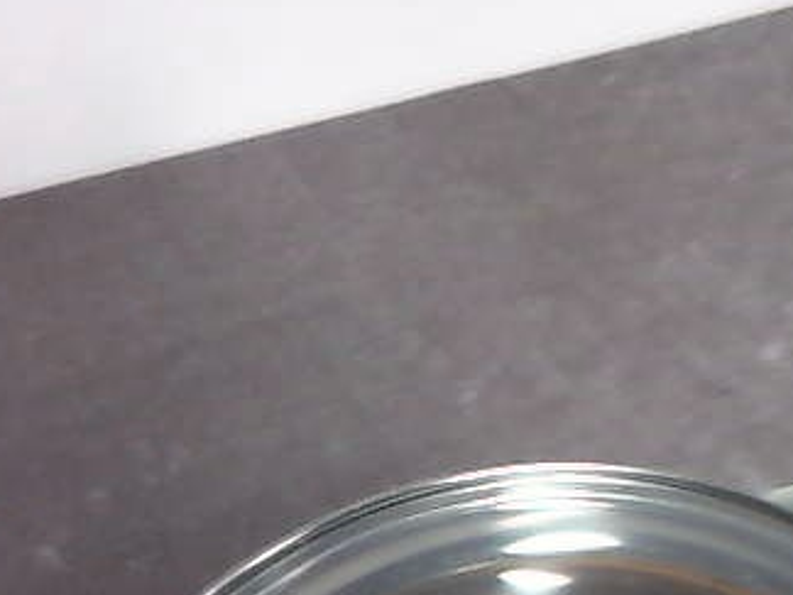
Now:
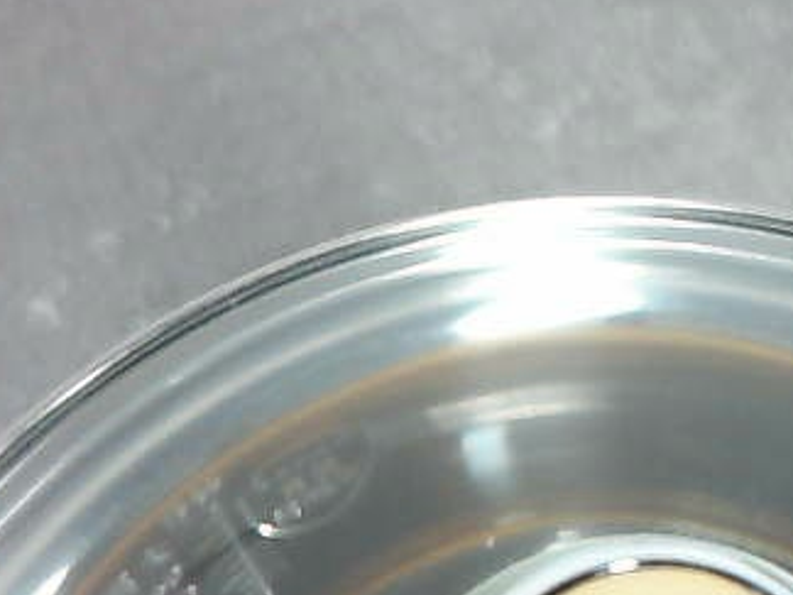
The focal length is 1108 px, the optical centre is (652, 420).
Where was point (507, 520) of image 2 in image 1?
out of view
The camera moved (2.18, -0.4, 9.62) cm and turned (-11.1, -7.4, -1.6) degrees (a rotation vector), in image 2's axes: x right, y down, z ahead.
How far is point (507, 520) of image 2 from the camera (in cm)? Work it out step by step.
Same point in image 1: out of view, so can't triangulate
Depth by eye ~ 21.6 cm
